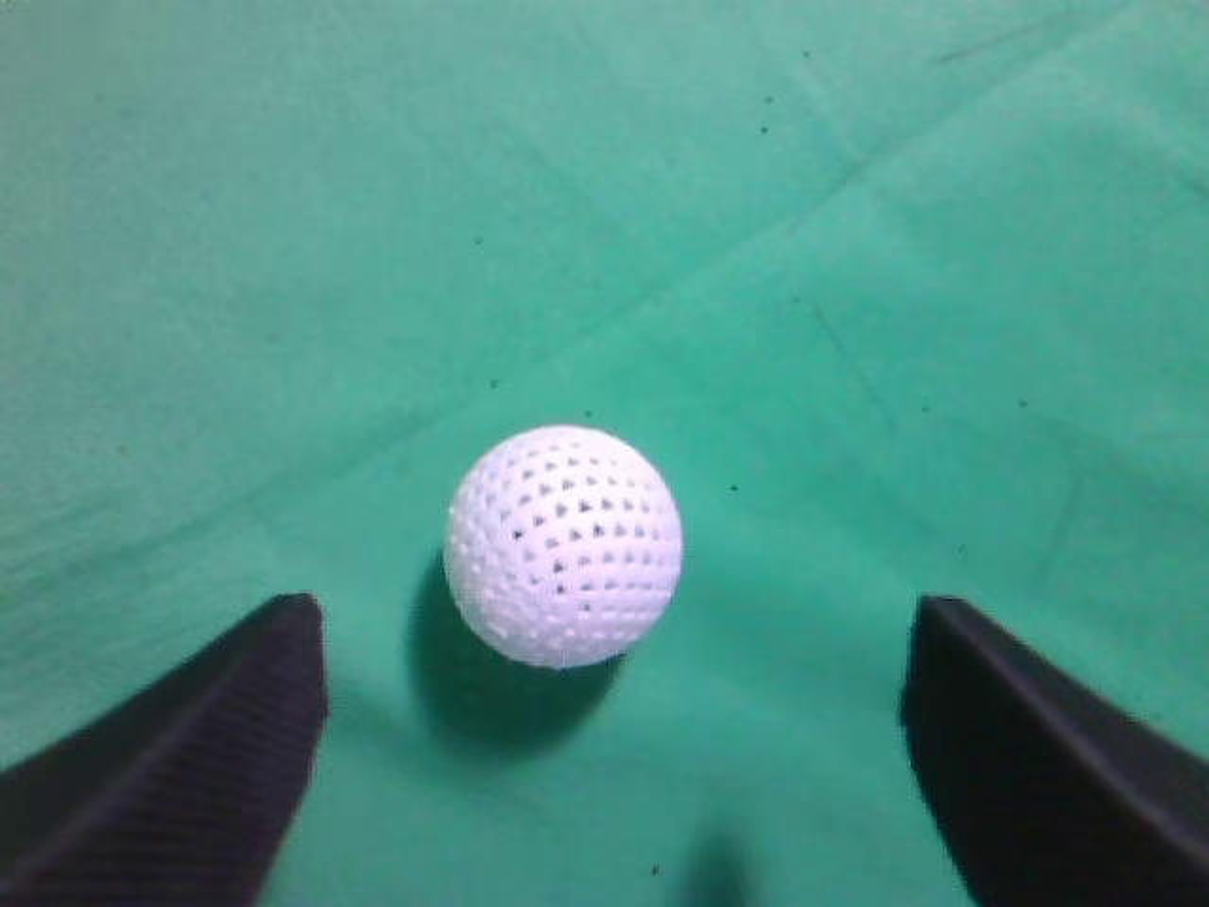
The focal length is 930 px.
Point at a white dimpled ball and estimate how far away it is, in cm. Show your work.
Position in the image: (563, 543)
Edges: (562, 426), (562, 667)
Span in the image = 667 - 426 = 241 px
Actual span: about 3.8 cm
Depth = focal length * actual span / span in the image = 930 * 3.8 / 241 = 14.7 cm
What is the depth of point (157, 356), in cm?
17.5
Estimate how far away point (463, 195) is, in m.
0.182
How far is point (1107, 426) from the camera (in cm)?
19.1
